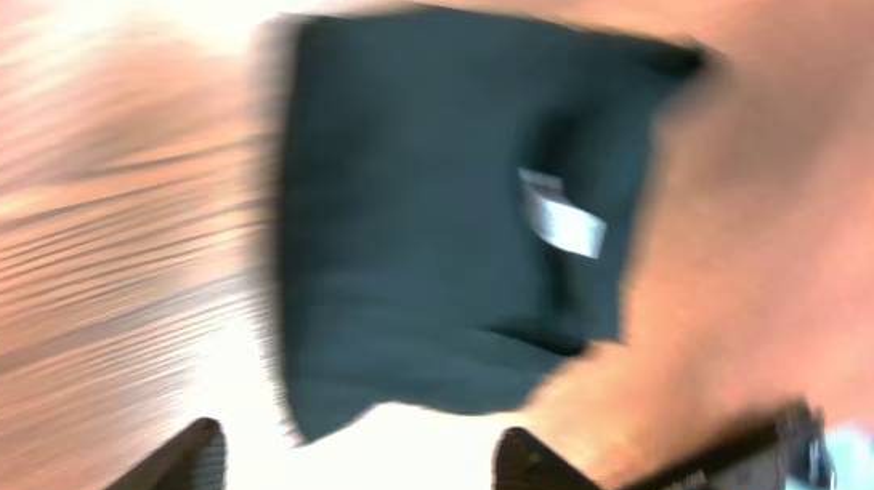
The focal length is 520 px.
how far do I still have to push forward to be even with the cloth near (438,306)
~0.158 m.

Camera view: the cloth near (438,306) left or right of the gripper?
Right.

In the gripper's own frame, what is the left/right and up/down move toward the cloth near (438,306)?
0.038 m right / 0.065 m down.

